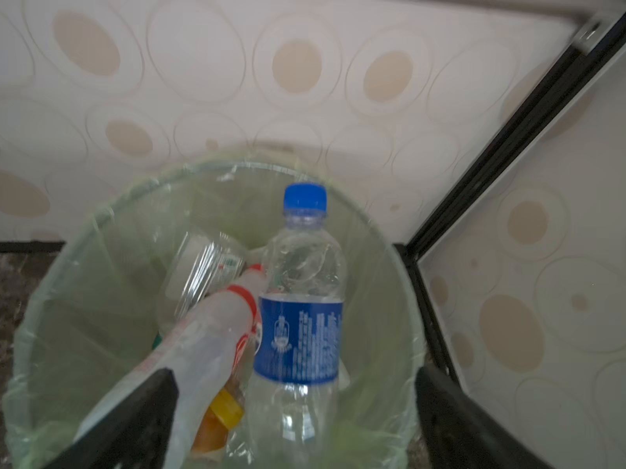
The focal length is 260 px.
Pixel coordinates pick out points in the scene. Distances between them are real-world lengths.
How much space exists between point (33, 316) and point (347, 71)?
35.3 centimetres

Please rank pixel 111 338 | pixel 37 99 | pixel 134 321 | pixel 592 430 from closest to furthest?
pixel 111 338 → pixel 134 321 → pixel 37 99 → pixel 592 430

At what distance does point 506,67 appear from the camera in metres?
0.334

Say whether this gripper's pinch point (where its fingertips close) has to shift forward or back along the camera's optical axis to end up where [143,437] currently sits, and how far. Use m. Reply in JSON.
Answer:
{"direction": "back", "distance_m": 0.022}

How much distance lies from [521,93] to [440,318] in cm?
39.4

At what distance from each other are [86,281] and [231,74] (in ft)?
0.828

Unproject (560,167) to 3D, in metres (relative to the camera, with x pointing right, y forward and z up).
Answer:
(0.315, 0.357, 0.080)

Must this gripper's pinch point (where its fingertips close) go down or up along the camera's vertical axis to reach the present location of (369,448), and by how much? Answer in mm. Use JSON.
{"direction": "down", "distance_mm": 68}

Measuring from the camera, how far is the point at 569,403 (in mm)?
345

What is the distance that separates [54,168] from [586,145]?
28.28 inches

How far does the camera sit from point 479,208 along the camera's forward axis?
478 millimetres

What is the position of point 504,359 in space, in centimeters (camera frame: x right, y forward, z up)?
(29.4, 42.8, -18.0)

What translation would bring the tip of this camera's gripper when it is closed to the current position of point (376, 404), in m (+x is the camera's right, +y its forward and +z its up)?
(0.051, 0.092, -0.061)

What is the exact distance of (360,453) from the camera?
0.160m

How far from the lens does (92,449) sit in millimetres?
60

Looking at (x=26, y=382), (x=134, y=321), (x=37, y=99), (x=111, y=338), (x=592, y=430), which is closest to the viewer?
(x=26, y=382)

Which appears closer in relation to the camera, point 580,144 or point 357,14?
point 357,14

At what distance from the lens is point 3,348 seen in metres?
0.360

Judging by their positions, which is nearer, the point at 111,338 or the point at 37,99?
the point at 111,338

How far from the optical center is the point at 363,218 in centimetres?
24.6

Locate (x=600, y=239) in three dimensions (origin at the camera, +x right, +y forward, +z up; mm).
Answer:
(322, 317, -5)

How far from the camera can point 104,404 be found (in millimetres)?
124

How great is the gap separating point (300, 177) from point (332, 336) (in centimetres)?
14.6

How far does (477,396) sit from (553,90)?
1.469 feet

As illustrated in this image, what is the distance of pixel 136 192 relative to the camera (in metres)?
0.210

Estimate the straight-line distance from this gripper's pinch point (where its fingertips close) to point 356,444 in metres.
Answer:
0.110

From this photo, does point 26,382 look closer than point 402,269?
Yes
